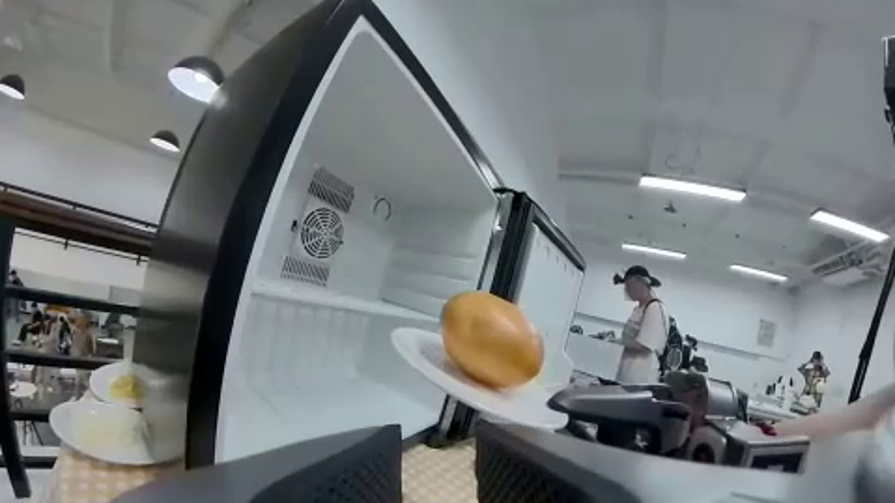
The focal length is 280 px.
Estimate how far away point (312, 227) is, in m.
0.406
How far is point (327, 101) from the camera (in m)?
0.274
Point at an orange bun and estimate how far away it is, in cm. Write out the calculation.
Pixel: (488, 341)
Opposite edges: (443, 340), (540, 340)
Size in pixels = 540 - 443 = 97 px
Physical size: about 7.7 cm
Distance from the camera = focal length * physical size / size in pixels = 280 * 7.7 / 97 = 22.2 cm
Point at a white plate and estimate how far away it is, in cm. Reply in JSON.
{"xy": [432, 363], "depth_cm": 20.0}
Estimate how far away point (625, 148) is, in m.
2.822
